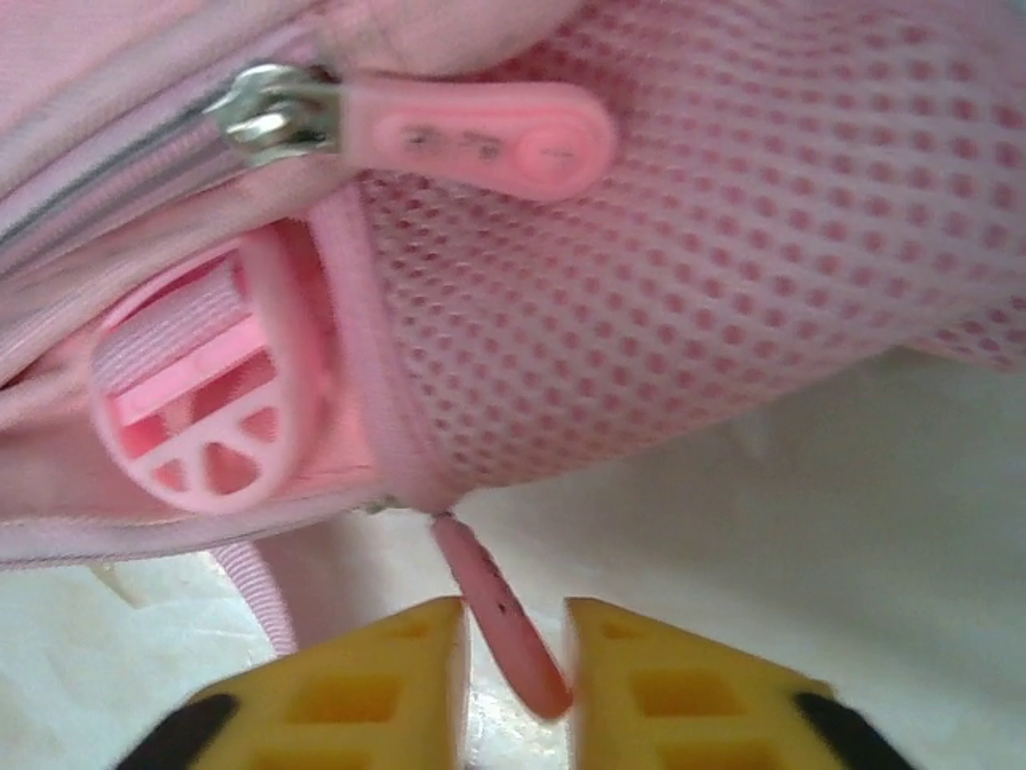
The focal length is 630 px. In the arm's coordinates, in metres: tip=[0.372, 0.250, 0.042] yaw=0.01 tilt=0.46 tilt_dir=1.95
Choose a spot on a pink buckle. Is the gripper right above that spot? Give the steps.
Pink buckle: at (199, 409)
Spot straight below the gripper: (543, 570)
Gap right in the picture ≈ -0.039 m
Gap up in the picture ≈ 0.033 m
Picture right, in the arm's axes = (cos(yaw), sin(yaw)) = (cos(0.01), sin(0.01)) = (1.000, 0.010)
Picture up, in the arm's axes = (-sin(yaw), cos(yaw)) = (-0.010, 1.000)
Move = gap right · picture right + gap up · picture up = -0.039 · (1.000, 0.010) + 0.033 · (-0.010, 1.000) = (-0.039, 0.033) m
Target = tip + move = (0.372, 0.250) + (-0.039, 0.033) = (0.333, 0.283) m
Distance to move = √((-0.039)² + 0.033²) = 0.051 m
Lined up (within 0.02 m)? 0.051 ≥ 0.02, so no
